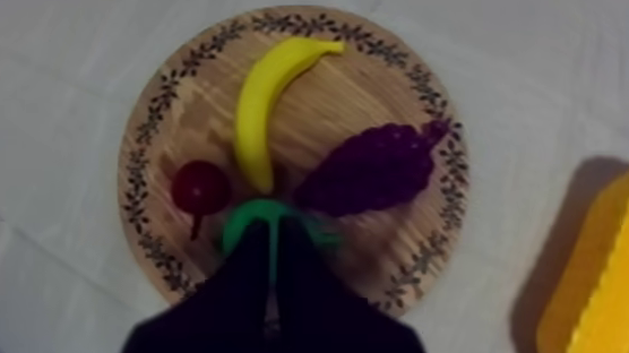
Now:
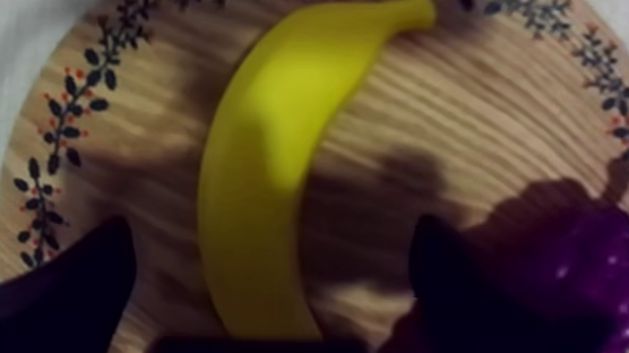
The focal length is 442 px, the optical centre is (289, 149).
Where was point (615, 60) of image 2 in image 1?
[429, 79]
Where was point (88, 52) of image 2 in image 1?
[214, 37]
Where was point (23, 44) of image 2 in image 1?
[182, 30]
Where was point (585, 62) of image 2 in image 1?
[411, 78]
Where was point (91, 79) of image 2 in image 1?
[212, 47]
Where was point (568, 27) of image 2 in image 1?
[405, 63]
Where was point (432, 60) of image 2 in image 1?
[341, 68]
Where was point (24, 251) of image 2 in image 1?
[151, 106]
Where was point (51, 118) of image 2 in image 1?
[190, 56]
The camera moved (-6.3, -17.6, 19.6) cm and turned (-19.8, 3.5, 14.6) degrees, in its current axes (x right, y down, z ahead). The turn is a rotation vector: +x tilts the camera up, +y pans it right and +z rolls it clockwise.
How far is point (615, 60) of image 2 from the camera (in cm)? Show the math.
Match in image 1: (429, 79)
Lens distortion: too large to triangulate
Estimated depth ≈ 13.7 cm
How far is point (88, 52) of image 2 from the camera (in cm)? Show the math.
Match in image 1: (214, 37)
Lens distortion: too large to triangulate
Estimated depth ≈ 14.7 cm
